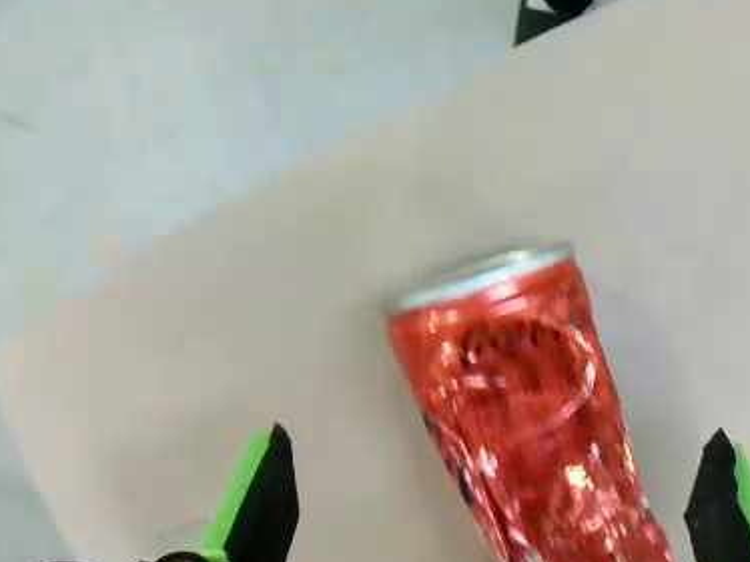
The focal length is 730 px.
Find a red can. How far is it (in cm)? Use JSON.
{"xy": [496, 346], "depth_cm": 16.0}
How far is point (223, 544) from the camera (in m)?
0.11
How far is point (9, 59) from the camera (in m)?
1.08
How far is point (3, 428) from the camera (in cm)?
108.1
